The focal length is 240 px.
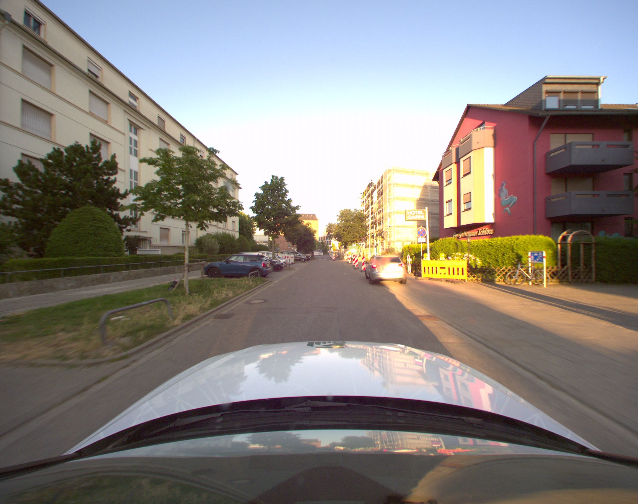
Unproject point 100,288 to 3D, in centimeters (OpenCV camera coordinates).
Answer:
(-921, 153, 986)

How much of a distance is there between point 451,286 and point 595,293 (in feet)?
15.0

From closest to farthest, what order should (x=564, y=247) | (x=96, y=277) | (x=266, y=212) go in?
1. (x=96, y=277)
2. (x=564, y=247)
3. (x=266, y=212)

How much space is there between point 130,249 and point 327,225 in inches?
1513

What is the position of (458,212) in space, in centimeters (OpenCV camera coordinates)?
(1169, -322, 2067)

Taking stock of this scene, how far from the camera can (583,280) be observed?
35.8ft

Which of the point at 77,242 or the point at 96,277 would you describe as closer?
the point at 96,277

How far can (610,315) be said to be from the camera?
5.58m

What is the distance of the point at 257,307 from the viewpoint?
694cm

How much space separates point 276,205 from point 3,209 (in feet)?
49.3

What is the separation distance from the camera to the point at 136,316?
5.51 metres

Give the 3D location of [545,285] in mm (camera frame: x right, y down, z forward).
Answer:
(9600, 1498, 10323)

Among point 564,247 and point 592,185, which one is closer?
point 564,247

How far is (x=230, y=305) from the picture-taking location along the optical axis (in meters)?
7.27

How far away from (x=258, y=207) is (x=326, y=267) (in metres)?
9.14

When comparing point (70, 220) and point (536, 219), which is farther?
point (536, 219)

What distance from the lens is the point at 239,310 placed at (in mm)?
6667

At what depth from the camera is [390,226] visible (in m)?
33.8

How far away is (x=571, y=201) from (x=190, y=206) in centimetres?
1940

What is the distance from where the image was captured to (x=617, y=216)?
592 inches

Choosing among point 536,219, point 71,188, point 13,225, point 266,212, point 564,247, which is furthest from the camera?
point 266,212

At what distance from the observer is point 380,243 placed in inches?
1727

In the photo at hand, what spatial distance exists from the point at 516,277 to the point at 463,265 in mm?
2096
